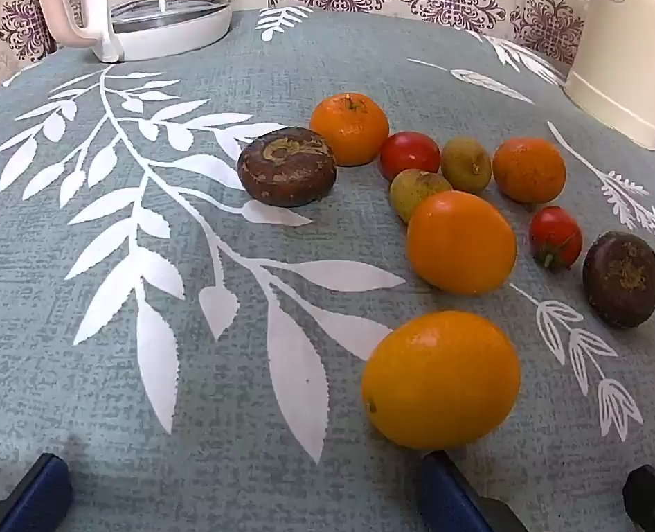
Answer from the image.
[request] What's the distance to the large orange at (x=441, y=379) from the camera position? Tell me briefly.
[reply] Along the camera's viewing axis, the large orange at (x=441, y=379) is 9.6 centimetres out.
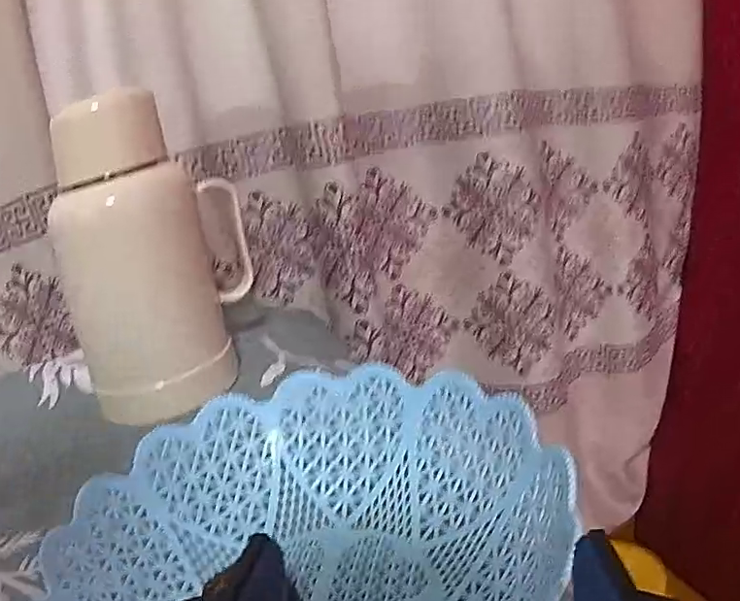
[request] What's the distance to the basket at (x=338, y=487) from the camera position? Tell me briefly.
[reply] Along the camera's viewing axis, the basket at (x=338, y=487) is 28.2 centimetres out.
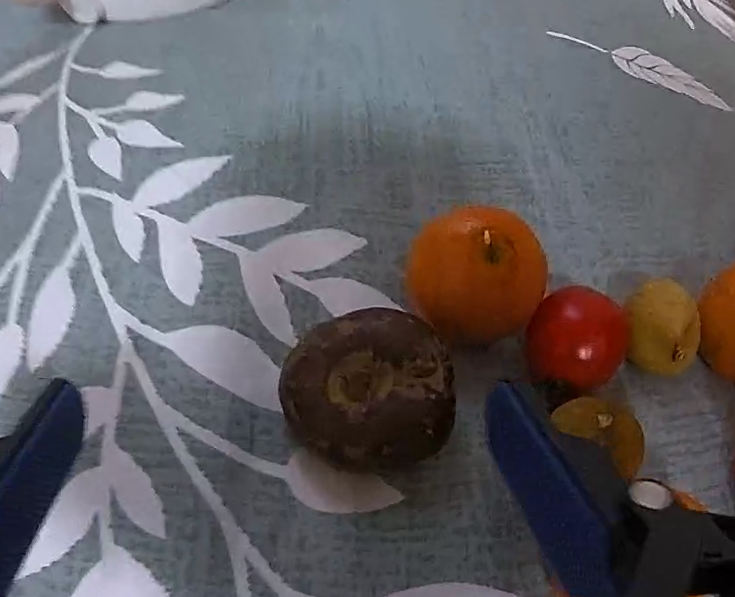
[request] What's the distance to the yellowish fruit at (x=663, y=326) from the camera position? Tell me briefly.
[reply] Along the camera's viewing axis, the yellowish fruit at (x=663, y=326) is 14.1 centimetres out.
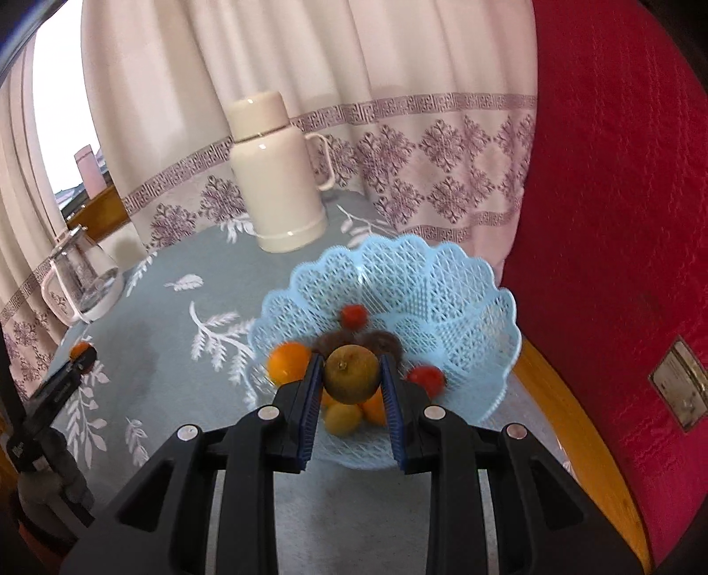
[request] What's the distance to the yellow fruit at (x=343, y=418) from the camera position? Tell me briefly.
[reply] Along the camera's viewing axis, the yellow fruit at (x=343, y=418) is 16.6 centimetres out.
